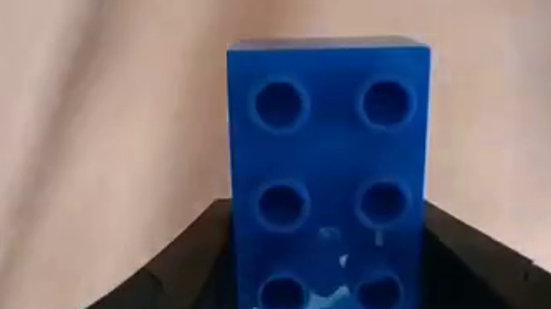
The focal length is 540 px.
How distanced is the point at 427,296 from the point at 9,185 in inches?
5.71

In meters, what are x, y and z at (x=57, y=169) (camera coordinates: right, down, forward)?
(-0.074, 0.005, 0.183)

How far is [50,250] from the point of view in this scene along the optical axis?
0.585 ft

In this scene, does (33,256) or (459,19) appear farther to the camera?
(459,19)

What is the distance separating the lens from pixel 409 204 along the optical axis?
84mm

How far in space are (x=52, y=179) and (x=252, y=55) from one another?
0.421ft

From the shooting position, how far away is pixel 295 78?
79mm

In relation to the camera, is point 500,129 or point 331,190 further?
point 500,129

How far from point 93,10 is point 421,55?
152 mm

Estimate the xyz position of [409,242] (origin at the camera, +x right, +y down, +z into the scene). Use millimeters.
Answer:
(21, 14, 87)

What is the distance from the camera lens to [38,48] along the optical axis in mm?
188

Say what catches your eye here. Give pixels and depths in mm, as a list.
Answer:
- long blue plastic studded brick (326, 215): 85 mm

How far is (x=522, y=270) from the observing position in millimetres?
74

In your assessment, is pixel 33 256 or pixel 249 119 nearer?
pixel 249 119

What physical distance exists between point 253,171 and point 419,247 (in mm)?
30

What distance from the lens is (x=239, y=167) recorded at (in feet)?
0.273

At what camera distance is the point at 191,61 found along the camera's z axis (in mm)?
203

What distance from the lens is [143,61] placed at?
0.650 feet
